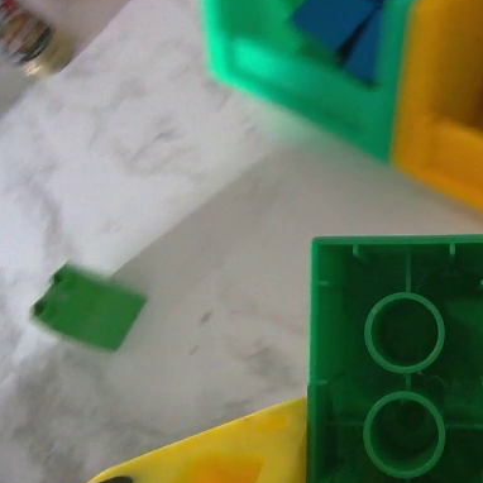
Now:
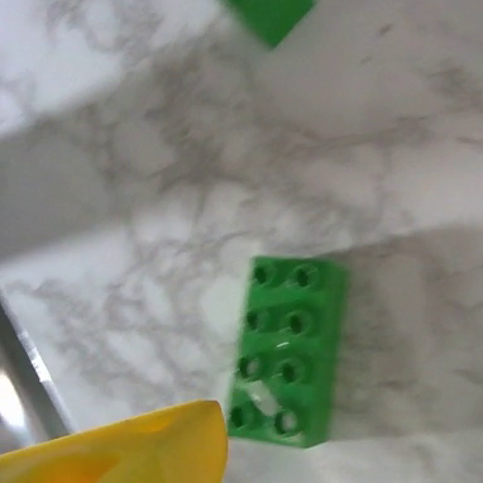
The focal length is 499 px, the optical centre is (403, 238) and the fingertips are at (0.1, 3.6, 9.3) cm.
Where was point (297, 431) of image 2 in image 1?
out of view
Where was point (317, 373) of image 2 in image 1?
out of view
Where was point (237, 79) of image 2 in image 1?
[89, 384]
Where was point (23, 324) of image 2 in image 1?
out of view
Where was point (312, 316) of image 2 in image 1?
out of view
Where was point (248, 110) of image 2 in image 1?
[101, 415]
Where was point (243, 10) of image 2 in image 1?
[73, 335]
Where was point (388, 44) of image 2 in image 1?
[209, 332]
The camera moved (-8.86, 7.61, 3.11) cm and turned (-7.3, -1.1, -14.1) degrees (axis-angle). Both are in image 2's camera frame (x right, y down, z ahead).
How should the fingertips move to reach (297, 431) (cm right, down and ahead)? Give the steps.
Match in image 1: out of view, so can't triangulate
Depth by eye ~ 16.3 cm
Right of the camera = (x - centre x) * depth / focal length = (297 - 403) * 16.3 / 499 = -3.5 cm
Down from the camera = (y - centre y) * depth / focal length = (431 - 238) * 16.3 / 499 = 6.3 cm
From the fingertips = (right, down, depth) - fingertips = (-3.5, 6.3, 16.3) - (0.1, 3.6, 9.3) = (-3.6, 2.7, 7.0) cm
Is that point where the fingertips would close? no
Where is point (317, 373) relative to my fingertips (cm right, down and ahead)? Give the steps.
Match in image 1: out of view, so can't triangulate
Depth by eye ~ 16.8 cm
Right of the camera = (x - centre x) * depth / focal length = (317 - 403) * 16.8 / 499 = -2.9 cm
Down from the camera = (y - centre y) * depth / focal length = (373 - 238) * 16.8 / 499 = 4.5 cm
From the fingertips = (right, down, depth) - fingertips = (-2.9, 4.5, 16.8) - (0.1, 3.6, 9.3) = (-3.0, 0.9, 7.5) cm
Is that point where the fingertips would close? no
